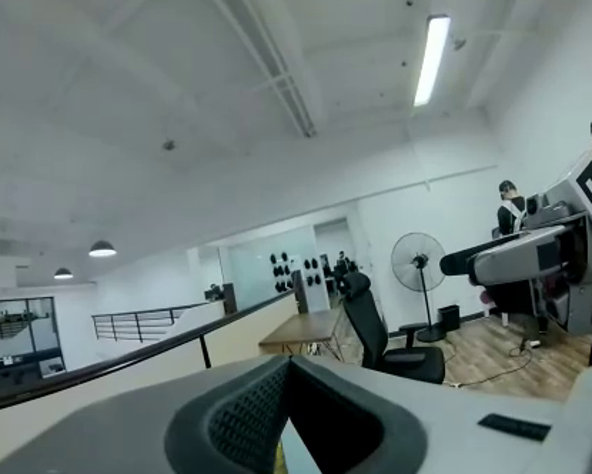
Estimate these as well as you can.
[request] What's the depth to the surface at x=201, y=157?
[reply] 12.2ft
[request] Which lies at a shorter distance from the camera: the surface at x=291, y=117 or the surface at x=201, y=280?
[reply] The surface at x=291, y=117
[request] So which is further, the surface at x=470, y=336 or the surface at x=341, y=130?
[reply] The surface at x=341, y=130
[request] What's the depth to the surface at x=181, y=204?
[reply] 13.5ft
[request] Has the surface at x=417, y=166 got more than 7ft of space between it and the camera?
[reply] Yes
